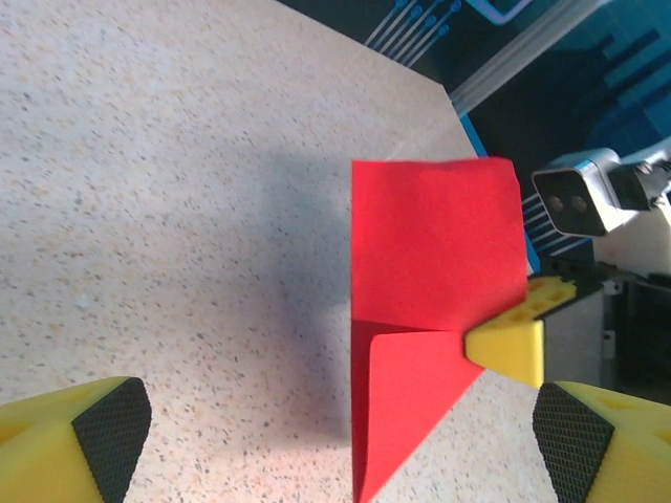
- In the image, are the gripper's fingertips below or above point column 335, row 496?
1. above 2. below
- 1. above
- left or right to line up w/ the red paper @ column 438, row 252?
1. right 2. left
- 1. right
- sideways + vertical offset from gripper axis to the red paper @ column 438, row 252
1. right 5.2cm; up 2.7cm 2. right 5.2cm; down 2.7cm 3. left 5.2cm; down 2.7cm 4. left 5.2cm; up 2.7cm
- 2. right 5.2cm; down 2.7cm
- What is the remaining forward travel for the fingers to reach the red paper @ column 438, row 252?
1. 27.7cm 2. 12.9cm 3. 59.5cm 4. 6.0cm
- 2. 12.9cm
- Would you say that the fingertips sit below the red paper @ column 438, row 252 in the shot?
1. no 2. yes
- 2. yes
